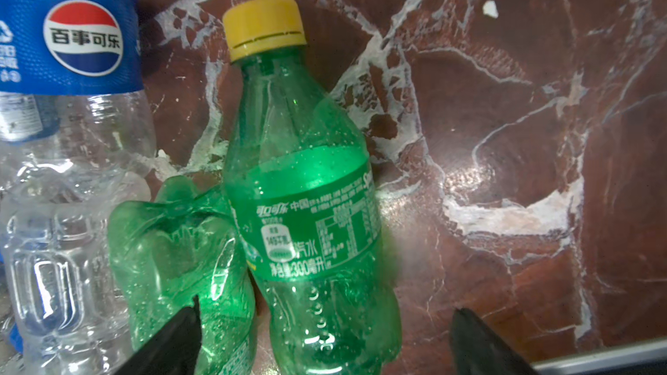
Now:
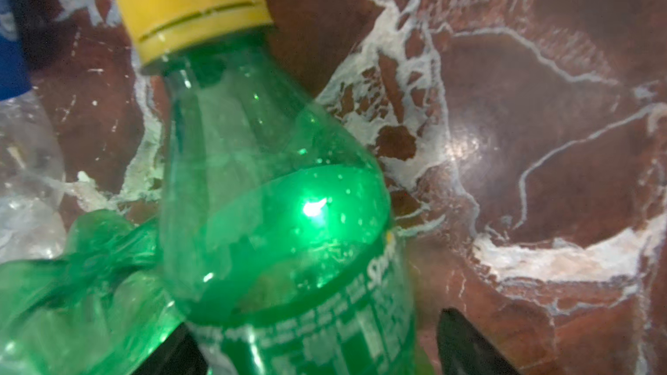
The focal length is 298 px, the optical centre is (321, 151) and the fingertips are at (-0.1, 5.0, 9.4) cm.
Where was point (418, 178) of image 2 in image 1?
[399, 152]
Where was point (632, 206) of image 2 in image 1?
[555, 172]
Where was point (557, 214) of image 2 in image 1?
[502, 180]
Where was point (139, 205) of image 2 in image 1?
[200, 175]
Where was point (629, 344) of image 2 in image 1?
[572, 291]
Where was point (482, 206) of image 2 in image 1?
[447, 173]
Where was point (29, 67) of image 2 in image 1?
[142, 74]
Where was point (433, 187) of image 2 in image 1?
[410, 159]
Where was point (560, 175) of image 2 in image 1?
[500, 150]
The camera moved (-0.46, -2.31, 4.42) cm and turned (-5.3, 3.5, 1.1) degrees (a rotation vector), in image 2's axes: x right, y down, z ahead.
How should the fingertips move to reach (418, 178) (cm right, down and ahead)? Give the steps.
Same point in image 1: (399, 152)
Lens distortion: small
With the camera's turn undone = (399, 152) rotated by (5.3, -3.5, -1.1) degrees = (380, 123)
Disparity in y = 123 - 178 = -55 px
Pixels from centre = 123 - 151 = -28 px
Depth = (focal length * move down - pixels from centre * move ahead) / disparity = (298 * (-2.31) - (-28) * 4.42) / (-55) = (-688.38 - (-123.76)) / (-55) = -564.62 / (-55) = 10.3 cm
Right of the camera = (x - centre x) * depth / focal length = (418 - 321) * 10.3 / 298 = 3.4 cm
Down from the camera = (y - centre y) * depth / focal length = (178 - 151) * 10.3 / 298 = 0.9 cm
Offset = (right, down, depth) - fingertips = (3.4, 0.9, 10.3) - (-0.1, 5.0, 9.4) = (3.5, -4.1, 0.9) cm
Would closing now pinch that exact spot? no
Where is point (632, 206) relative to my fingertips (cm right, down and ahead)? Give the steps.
Same point in image 1: (555, 172)
Lens distortion: small
With the camera's turn undone = (555, 172) rotated by (5.3, -3.5, -1.1) degrees = (527, 140)
Disparity in x = 527 - 632 = -105 px
Pixels from centre = 527 - 321 = 206 px
Depth = (focal length * move right - pixels from centre * move ahead) / disparity = (298 * (-0.46) - 206 * 4.42) / (-105) = (-137.08 - 910.52) / (-105) = -1047.6 / (-105) = 10.0 cm
Right of the camera: about 10.5 cm
Down from the camera: about 1.7 cm
Offset = (right, down, depth) - fingertips = (10.5, 1.7, 10.0) - (-0.1, 5.0, 9.4) = (10.6, -3.3, 0.6) cm
Would closing now pinch that exact spot? no
